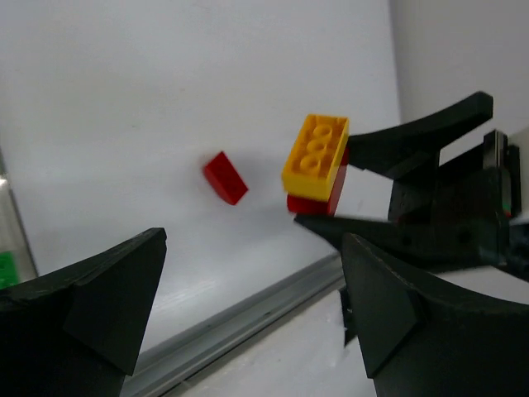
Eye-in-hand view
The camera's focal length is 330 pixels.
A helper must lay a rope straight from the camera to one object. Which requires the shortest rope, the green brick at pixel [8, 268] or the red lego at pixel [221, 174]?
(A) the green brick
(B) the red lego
A
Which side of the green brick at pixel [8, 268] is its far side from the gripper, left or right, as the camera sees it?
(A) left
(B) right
A
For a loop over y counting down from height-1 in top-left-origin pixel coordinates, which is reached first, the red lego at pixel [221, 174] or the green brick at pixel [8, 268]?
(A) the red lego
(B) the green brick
B
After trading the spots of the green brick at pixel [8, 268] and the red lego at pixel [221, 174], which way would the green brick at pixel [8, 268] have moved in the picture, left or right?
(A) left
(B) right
B
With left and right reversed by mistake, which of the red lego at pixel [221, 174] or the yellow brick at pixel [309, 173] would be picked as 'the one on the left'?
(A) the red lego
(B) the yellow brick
B
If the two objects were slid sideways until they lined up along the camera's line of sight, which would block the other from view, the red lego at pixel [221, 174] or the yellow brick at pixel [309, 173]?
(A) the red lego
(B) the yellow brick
B
